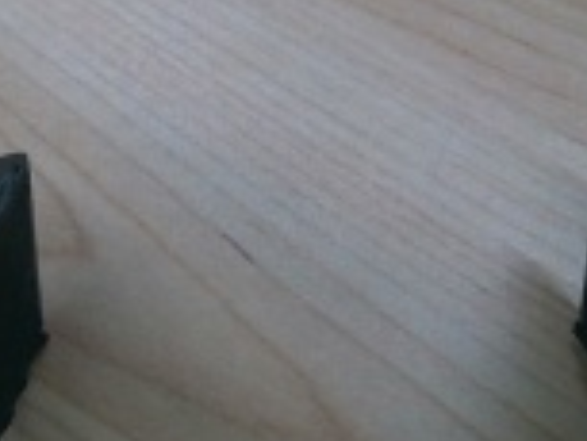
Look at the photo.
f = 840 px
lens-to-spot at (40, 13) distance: 132 millimeters
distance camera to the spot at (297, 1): 134 millimeters
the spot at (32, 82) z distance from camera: 127 millimeters
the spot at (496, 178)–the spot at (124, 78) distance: 58 millimeters
